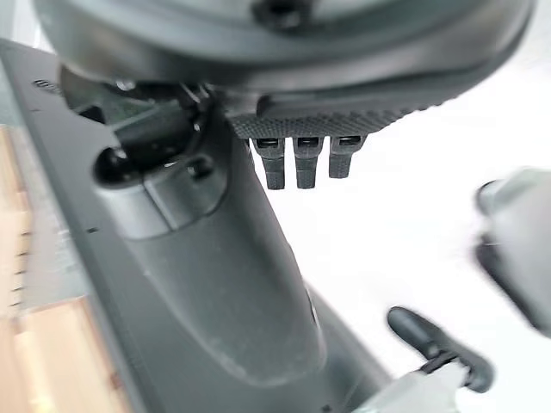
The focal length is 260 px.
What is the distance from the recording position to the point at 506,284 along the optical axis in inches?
9.67

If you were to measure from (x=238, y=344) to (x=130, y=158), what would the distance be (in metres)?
0.053

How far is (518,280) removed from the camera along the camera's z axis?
23.0cm

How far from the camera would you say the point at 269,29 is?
4.3cm

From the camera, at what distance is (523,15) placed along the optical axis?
1.78 inches

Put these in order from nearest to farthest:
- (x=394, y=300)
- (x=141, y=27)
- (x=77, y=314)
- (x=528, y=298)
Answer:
(x=141, y=27)
(x=528, y=298)
(x=77, y=314)
(x=394, y=300)

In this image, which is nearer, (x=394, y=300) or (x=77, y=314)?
(x=77, y=314)

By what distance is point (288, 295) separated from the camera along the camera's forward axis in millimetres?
72

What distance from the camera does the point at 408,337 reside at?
1.640 ft

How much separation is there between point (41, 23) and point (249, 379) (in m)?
0.094

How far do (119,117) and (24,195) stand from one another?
27.43 inches

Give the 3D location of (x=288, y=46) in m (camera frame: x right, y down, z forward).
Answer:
(0.002, -0.029, 0.045)

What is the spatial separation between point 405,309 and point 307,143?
1.664 ft

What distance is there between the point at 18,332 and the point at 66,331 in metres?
0.052

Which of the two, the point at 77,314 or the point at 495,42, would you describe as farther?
the point at 77,314

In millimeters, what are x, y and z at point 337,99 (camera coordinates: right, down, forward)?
(14, -26, 58)

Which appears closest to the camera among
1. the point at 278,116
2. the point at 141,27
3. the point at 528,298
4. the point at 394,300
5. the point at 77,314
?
the point at 141,27

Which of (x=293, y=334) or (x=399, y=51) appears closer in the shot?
(x=399, y=51)

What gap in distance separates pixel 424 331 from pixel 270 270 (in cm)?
54.7

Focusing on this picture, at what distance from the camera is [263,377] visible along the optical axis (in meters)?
0.077

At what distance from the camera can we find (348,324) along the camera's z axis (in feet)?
1.882

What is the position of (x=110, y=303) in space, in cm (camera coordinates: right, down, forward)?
(-24.1, 13.2, 38.7)

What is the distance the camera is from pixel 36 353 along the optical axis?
1.055 ft
